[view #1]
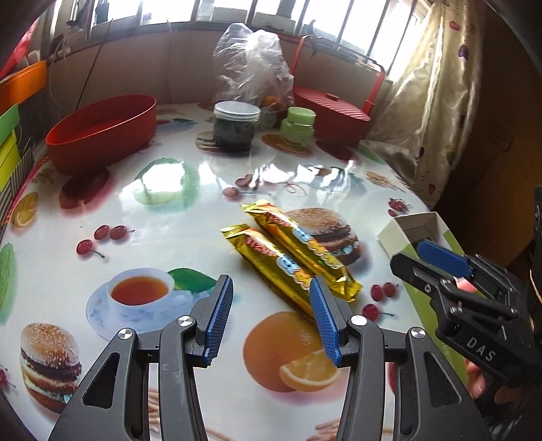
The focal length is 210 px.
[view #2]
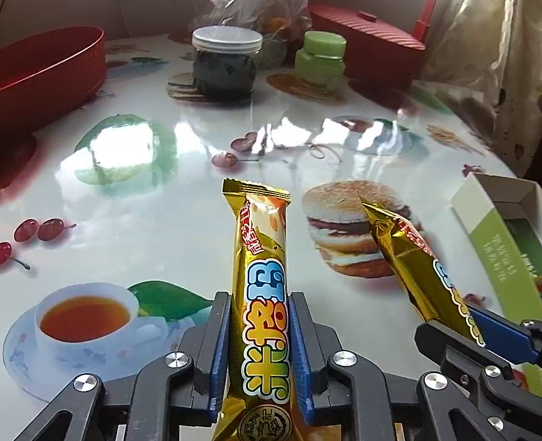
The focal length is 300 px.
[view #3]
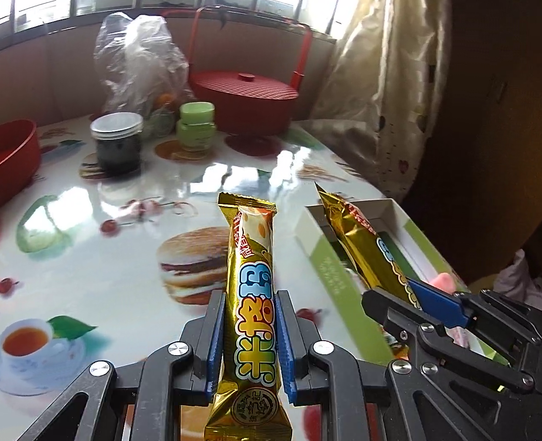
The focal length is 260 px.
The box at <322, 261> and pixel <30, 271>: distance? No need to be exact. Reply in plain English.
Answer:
Just about 28 cm.
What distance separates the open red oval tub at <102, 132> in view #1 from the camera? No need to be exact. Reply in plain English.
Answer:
Estimated at 18 cm.
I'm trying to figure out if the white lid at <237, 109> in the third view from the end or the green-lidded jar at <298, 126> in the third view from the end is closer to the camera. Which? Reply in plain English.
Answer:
That's the white lid.
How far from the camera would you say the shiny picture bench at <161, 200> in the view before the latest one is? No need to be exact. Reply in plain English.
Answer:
The camera is 18 cm from the shiny picture bench at <161, 200> in the view before the latest one.
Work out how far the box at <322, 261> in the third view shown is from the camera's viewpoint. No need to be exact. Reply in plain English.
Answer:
24 cm, roughly.
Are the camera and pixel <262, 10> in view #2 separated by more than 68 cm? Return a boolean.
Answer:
False
